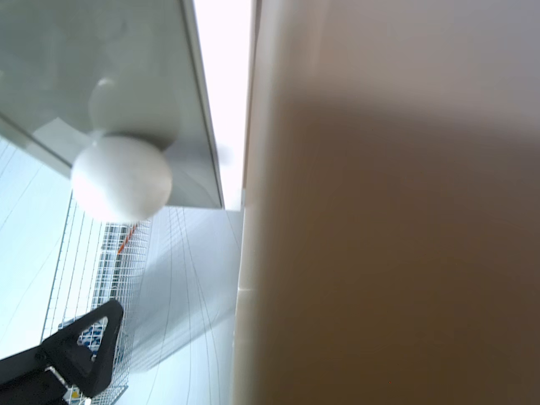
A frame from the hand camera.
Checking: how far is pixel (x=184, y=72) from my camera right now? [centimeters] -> 7.7 centimeters
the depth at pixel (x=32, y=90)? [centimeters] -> 8.2 centimeters
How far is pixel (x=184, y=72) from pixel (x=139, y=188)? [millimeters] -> 41 millimeters
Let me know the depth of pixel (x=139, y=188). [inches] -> 4.0 inches
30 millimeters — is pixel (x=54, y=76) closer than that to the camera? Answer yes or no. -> no
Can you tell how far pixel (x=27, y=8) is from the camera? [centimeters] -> 6.2 centimeters
